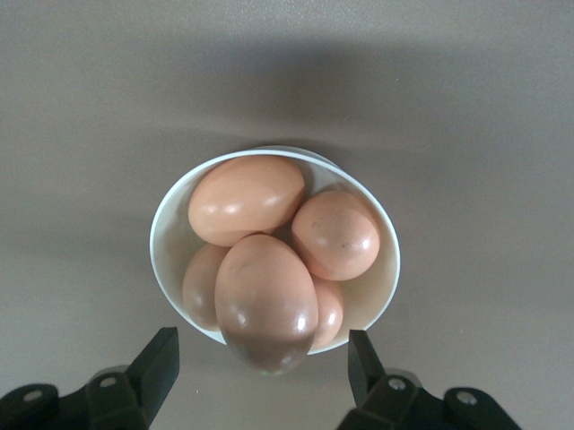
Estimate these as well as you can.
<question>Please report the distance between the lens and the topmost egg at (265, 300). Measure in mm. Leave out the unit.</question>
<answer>142</answer>
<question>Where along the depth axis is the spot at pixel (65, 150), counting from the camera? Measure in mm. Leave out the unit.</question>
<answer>194</answer>
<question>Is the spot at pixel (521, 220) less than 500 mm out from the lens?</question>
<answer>Yes.</answer>
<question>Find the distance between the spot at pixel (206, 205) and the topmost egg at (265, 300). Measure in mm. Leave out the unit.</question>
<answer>51</answer>
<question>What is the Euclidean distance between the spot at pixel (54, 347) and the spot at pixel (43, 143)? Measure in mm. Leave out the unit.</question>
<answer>175</answer>
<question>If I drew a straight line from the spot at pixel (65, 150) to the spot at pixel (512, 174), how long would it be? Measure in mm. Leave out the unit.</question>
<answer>243</answer>
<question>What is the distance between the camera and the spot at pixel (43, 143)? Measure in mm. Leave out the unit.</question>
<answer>193</answer>
